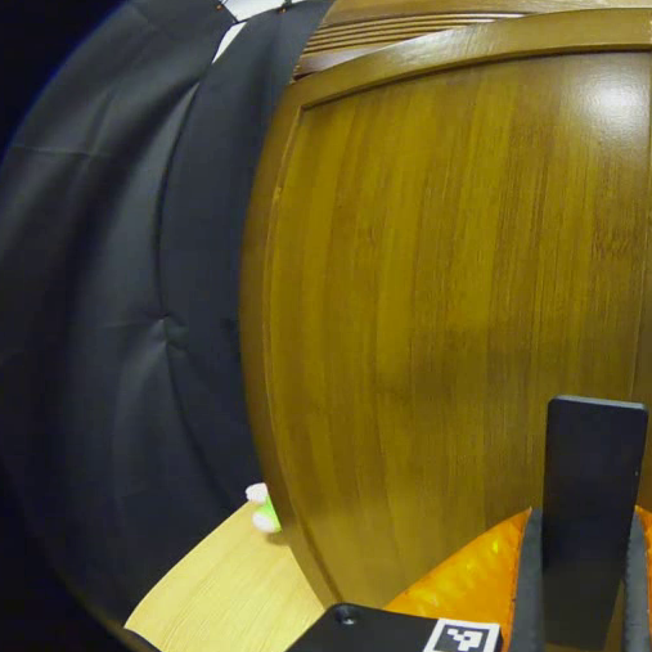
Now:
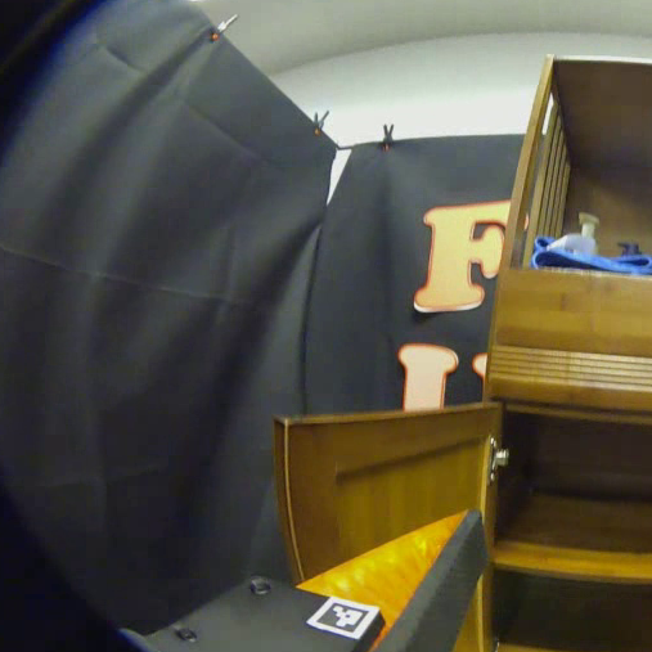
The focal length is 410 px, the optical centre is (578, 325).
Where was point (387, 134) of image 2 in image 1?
[287, 0]
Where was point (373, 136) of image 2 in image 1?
[272, 5]
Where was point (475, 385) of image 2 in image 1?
hidden
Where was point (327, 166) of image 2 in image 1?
[219, 35]
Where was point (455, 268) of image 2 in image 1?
hidden
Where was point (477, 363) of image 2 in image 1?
hidden
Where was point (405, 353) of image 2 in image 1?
hidden
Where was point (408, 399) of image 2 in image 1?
hidden
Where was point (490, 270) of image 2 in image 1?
hidden
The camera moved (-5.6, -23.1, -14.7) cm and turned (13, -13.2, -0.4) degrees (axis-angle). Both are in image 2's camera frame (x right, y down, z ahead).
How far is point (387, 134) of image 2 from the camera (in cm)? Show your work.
Match in image 1: (287, 0)
Lens distortion: too large to triangulate
Depth ≈ 119.5 cm
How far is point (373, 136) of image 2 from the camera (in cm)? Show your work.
Match in image 1: (272, 5)
Lens distortion: too large to triangulate
Depth ≈ 122.6 cm
